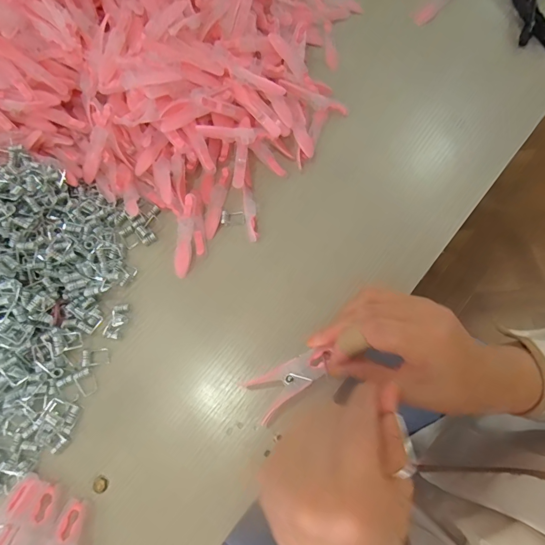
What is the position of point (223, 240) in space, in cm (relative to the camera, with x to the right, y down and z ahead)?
(-4.7, -3.1, 34.6)

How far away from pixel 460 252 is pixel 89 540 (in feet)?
3.825

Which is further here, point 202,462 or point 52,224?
point 52,224

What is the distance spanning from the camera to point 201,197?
0.360m

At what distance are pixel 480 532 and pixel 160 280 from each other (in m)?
0.302

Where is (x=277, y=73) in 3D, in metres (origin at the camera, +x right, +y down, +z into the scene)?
(0.005, -0.211, 0.382)

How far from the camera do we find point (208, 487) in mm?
274

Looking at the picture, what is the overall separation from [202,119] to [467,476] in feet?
1.279

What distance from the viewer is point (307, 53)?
17.58 inches

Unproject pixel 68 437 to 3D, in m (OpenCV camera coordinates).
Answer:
(-0.161, 0.130, 0.285)

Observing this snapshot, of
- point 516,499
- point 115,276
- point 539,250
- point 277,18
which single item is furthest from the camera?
point 539,250

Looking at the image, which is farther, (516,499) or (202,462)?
(202,462)

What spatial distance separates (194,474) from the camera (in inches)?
10.95

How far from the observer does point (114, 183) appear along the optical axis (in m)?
0.349

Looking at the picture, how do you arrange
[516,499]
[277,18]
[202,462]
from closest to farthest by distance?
1. [516,499]
2. [202,462]
3. [277,18]

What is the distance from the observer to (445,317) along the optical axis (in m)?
0.243

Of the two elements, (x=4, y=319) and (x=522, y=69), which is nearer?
(x=4, y=319)

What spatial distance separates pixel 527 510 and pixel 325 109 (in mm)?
367

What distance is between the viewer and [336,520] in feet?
0.548

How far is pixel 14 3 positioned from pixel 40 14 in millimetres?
30

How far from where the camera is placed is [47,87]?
1.234 ft

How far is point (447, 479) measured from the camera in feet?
0.948

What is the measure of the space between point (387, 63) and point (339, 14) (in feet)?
0.370
